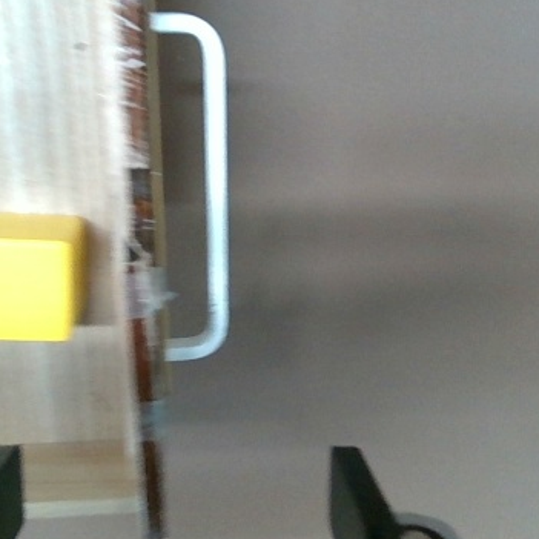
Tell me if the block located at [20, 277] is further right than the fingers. No
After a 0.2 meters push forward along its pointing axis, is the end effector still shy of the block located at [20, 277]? No
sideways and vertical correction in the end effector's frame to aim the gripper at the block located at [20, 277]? Left: 0.078 meters / up: 0.037 meters
